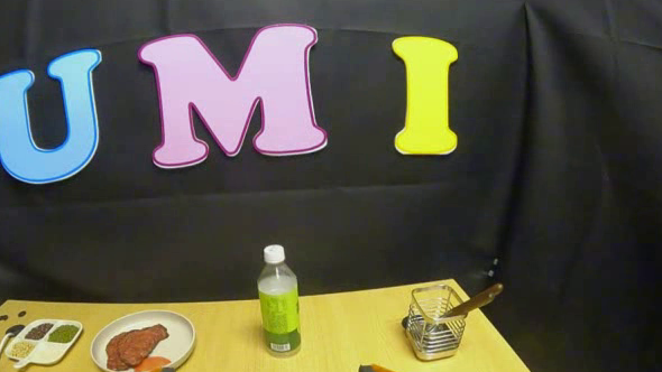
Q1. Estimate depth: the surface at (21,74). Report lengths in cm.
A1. 57.6 centimeters.

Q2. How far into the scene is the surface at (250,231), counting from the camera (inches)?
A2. Maybe 30.5 inches.

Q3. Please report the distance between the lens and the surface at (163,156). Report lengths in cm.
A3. Maybe 69.8 centimeters.

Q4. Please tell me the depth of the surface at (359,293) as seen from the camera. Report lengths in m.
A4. It's roughly 0.774 meters from the lens.

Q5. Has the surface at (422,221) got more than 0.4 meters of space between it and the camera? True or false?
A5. True

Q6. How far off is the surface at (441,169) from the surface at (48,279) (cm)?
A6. That's roughly 101.9 centimeters.

